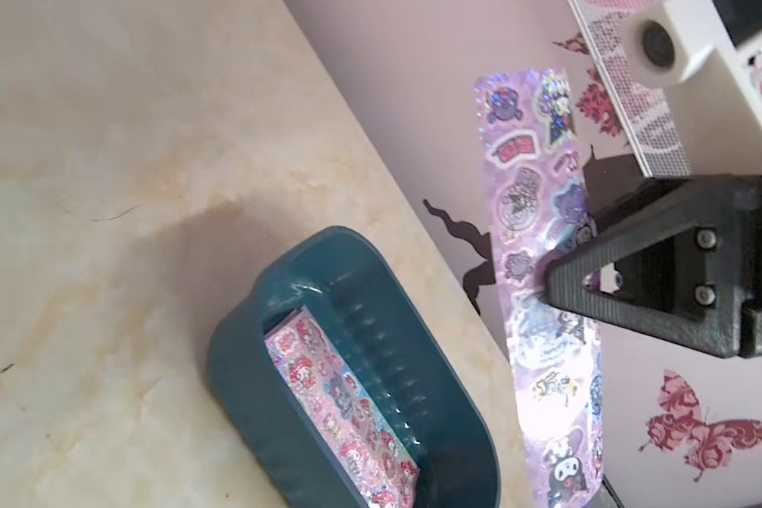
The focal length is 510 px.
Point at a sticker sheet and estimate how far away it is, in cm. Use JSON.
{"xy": [542, 220], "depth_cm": 19.9}
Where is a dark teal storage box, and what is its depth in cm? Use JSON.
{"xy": [331, 277], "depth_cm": 41.5}
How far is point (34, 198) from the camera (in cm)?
27.5
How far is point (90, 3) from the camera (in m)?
0.368
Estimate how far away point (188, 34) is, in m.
0.442
